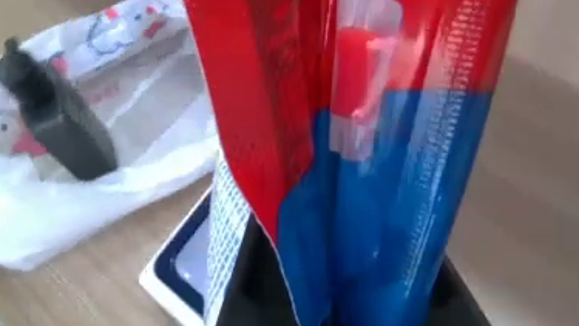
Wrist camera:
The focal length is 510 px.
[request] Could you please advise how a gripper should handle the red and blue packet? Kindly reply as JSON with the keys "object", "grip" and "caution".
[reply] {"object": "red and blue plastic packet", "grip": "close the jaws gently but firmly on both sides of the packet", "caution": "avoid squeezing hard, as the thin plastic may crumple, slip or tear"}
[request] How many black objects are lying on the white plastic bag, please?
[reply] Just one.
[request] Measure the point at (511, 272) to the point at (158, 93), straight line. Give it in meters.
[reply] 0.360 m
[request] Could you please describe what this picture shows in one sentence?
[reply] A shiny red and blue plastic packet is held up close to the camera above a wooden-looking surface, with a white plastic bag, a black object and part of a white-edged item with a dark border behind it.
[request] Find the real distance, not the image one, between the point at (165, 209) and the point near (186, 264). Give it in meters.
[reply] 0.104 m
